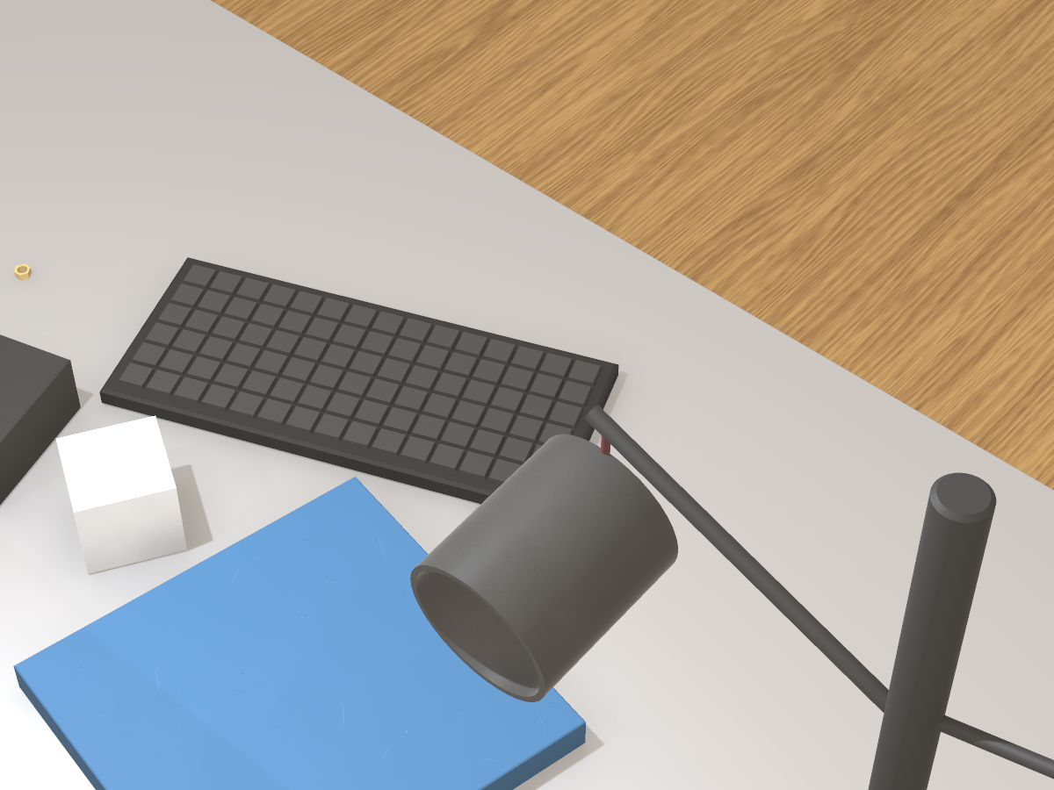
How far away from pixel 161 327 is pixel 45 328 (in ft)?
0.27

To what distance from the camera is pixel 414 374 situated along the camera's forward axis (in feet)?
4.59

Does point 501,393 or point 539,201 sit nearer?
point 501,393

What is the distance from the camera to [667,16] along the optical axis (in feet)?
10.30

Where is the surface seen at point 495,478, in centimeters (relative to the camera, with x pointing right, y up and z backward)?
(-1.9, -5.1, -133.9)

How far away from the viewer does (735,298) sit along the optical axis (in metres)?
2.75

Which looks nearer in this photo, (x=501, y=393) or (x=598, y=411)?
(x=598, y=411)

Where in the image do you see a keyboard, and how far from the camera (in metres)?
(353, 381), 1.394 metres

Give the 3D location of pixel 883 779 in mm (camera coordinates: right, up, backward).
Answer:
(138, -149, -861)

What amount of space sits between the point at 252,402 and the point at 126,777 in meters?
0.28

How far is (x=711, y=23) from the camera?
312.8 centimetres

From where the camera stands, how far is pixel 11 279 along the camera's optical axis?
1480mm

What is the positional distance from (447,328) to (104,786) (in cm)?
39.0

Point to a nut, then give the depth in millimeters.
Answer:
(21, 269), 1484 millimeters

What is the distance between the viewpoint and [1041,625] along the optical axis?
50.61 inches

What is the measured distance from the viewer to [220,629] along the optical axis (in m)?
1.26

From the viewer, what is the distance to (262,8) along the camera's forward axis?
3.15 m

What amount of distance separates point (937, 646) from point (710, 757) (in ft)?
1.47

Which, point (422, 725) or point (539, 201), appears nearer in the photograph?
point (422, 725)
